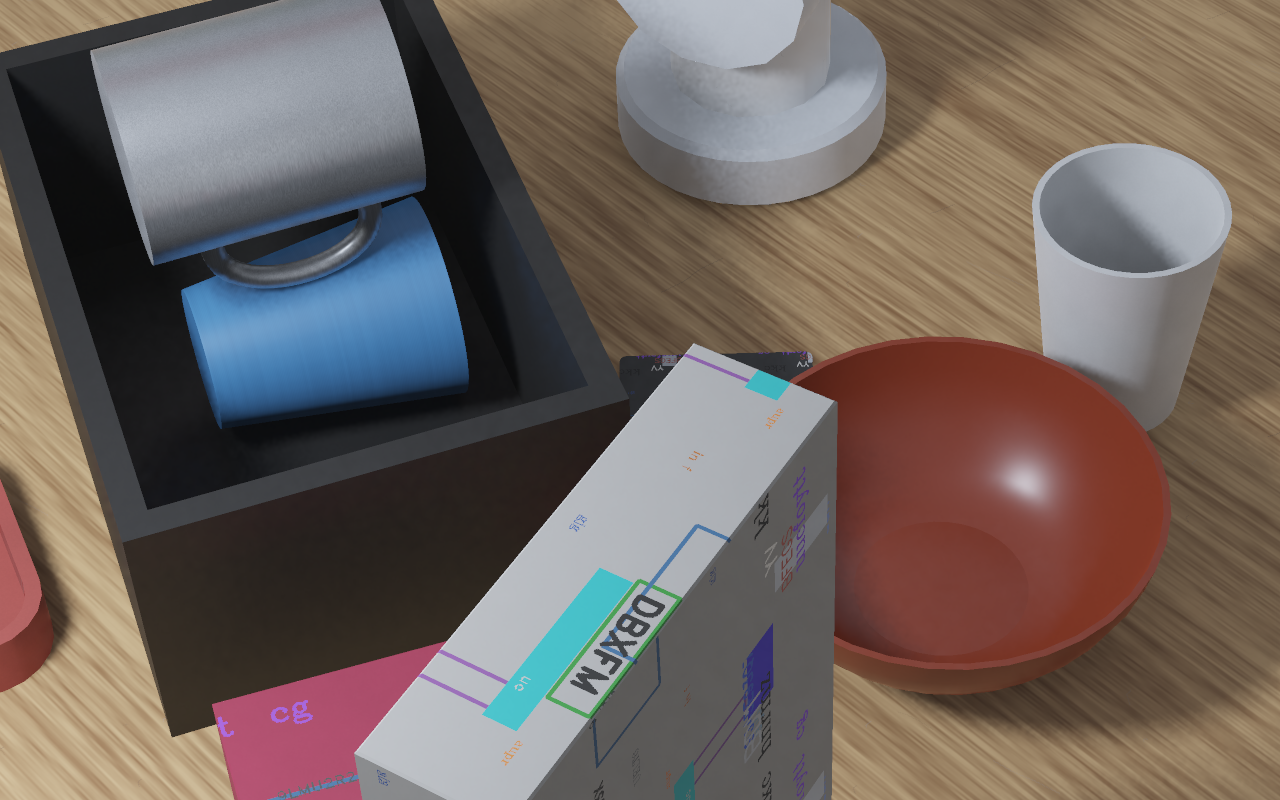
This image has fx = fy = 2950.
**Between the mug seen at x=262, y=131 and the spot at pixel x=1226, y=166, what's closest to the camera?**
The mug seen at x=262, y=131.

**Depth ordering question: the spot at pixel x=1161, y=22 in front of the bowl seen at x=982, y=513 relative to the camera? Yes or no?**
No.

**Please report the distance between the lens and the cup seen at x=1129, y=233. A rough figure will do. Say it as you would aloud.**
One hundred twenty-seven centimetres.

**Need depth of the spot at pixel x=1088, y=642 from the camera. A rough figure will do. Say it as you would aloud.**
One hundred thirteen centimetres.

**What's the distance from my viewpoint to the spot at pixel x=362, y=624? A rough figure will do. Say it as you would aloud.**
One hundred eighteen centimetres.

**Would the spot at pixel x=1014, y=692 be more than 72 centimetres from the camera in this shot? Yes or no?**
Yes.

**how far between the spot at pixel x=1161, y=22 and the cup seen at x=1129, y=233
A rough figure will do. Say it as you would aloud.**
Twenty-three centimetres.

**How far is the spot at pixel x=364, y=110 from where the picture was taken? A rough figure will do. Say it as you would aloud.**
One hundred fifteen centimetres.

